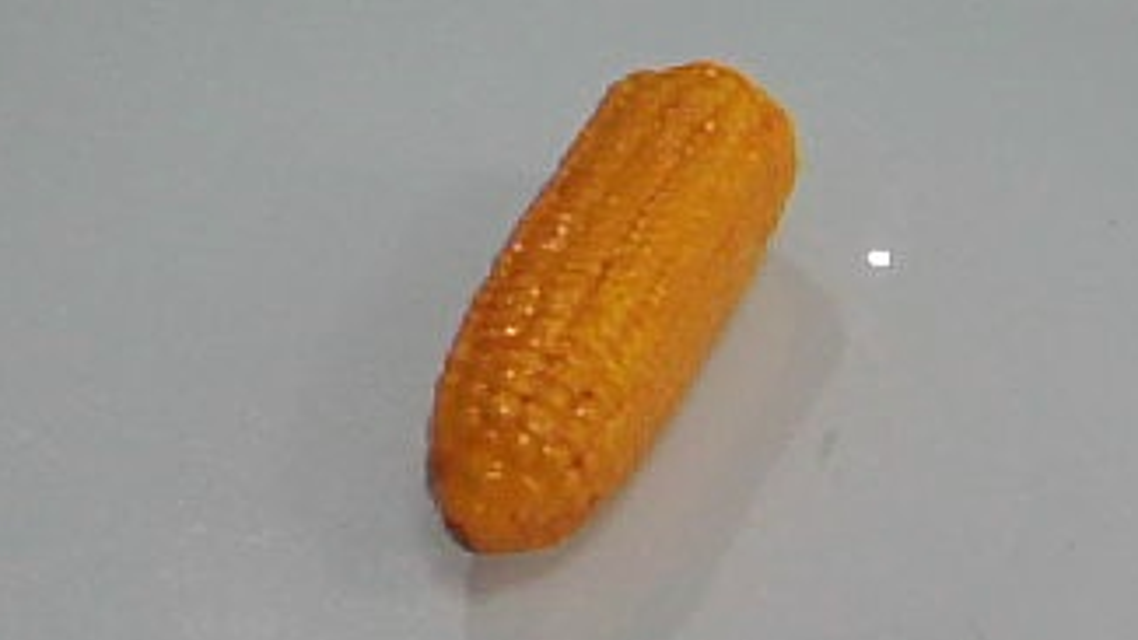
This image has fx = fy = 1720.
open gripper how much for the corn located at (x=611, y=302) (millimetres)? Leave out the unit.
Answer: 46
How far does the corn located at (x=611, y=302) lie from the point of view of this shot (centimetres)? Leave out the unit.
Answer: 32.3
